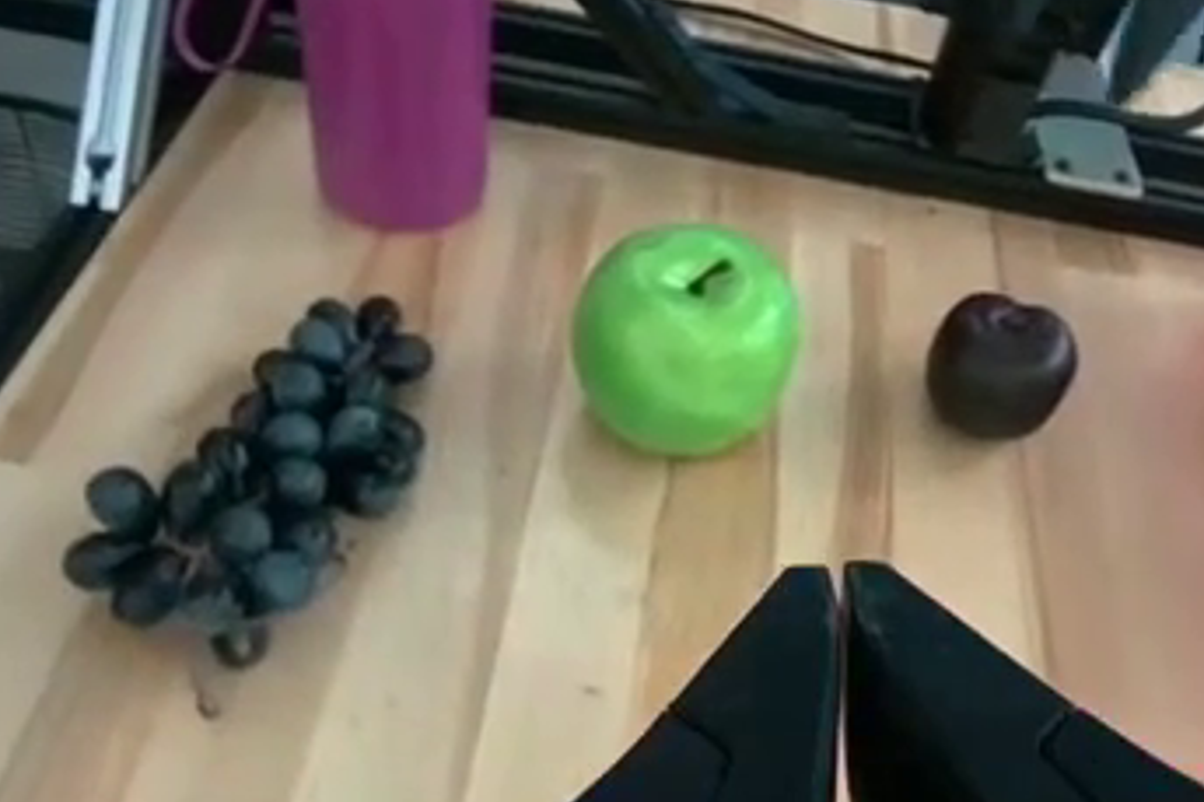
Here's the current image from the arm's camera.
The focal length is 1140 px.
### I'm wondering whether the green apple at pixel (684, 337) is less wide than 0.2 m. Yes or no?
yes

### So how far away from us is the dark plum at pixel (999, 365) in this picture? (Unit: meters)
around 0.428 m

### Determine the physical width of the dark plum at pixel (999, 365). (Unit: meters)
around 0.055 m

